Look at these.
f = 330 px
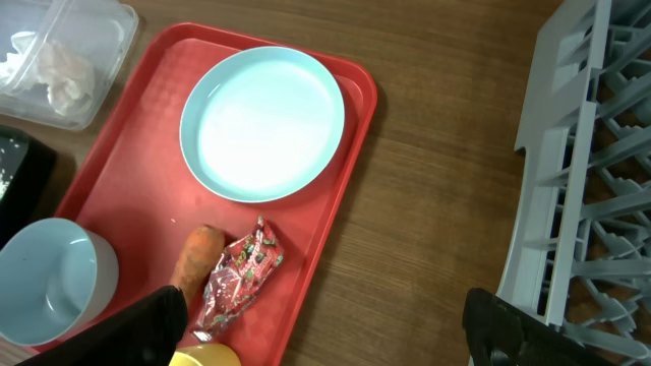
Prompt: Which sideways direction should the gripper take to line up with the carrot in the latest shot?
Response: Left

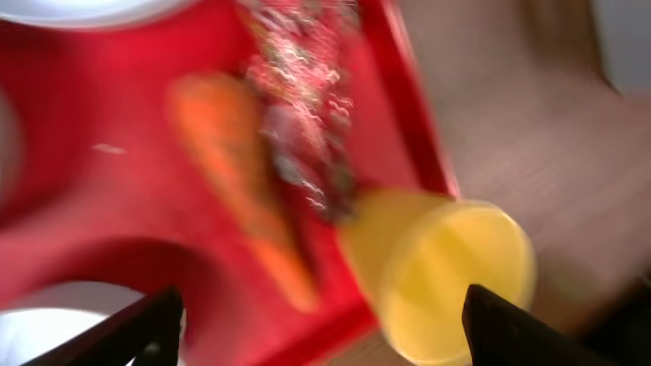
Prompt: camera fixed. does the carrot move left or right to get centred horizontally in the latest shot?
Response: Right

